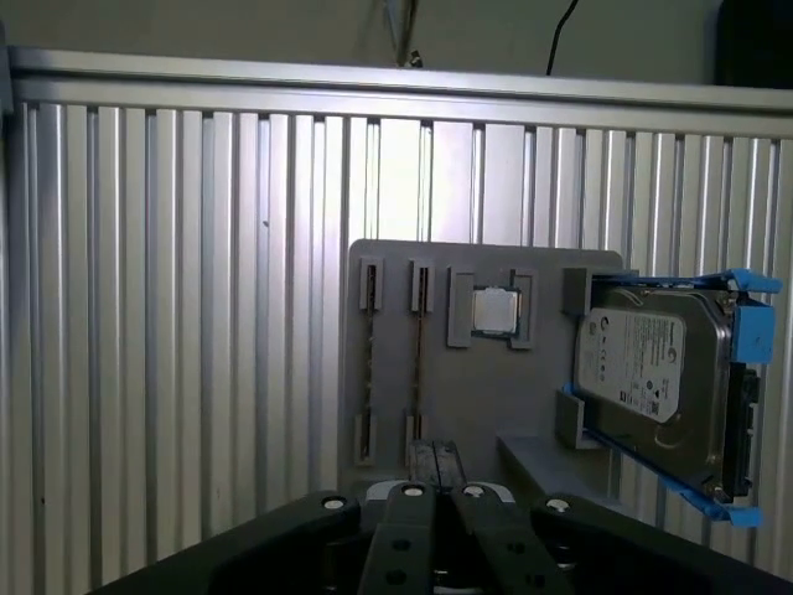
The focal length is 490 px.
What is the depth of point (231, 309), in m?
0.357
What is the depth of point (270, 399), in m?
0.363
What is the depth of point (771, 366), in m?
0.391
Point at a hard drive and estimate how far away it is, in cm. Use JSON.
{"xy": [670, 399], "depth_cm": 25.8}
